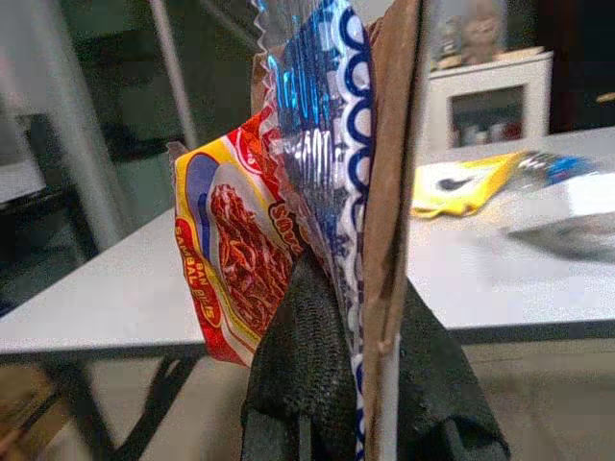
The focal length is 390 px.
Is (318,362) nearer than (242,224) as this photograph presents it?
Yes

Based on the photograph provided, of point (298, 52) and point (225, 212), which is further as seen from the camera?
point (225, 212)

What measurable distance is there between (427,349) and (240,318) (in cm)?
9.2

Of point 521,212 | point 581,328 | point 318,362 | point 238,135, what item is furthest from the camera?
point 521,212

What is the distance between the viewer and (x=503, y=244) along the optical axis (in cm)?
38.3

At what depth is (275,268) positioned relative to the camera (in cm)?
12.1

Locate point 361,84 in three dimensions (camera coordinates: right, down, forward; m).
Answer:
(0.009, -0.023, 0.063)

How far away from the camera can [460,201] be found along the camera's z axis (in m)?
0.48

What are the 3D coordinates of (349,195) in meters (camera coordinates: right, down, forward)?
(0.006, -0.005, 0.061)

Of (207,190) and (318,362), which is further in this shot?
(207,190)

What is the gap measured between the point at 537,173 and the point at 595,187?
24.6cm

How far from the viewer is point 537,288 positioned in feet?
0.98

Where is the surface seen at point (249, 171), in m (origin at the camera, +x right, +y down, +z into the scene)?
(-0.017, -0.016, 0.111)

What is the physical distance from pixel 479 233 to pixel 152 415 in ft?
1.79

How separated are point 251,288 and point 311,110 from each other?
0.07 meters

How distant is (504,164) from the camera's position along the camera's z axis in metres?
0.53

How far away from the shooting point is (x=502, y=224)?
17.01 inches

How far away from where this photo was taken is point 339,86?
6.4 cm

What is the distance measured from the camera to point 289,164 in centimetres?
7.7

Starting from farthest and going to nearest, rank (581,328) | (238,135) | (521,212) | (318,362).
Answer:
(521,212)
(581,328)
(238,135)
(318,362)

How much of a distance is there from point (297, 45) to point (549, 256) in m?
0.35

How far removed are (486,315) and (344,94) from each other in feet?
0.87

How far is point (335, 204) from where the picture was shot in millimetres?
63
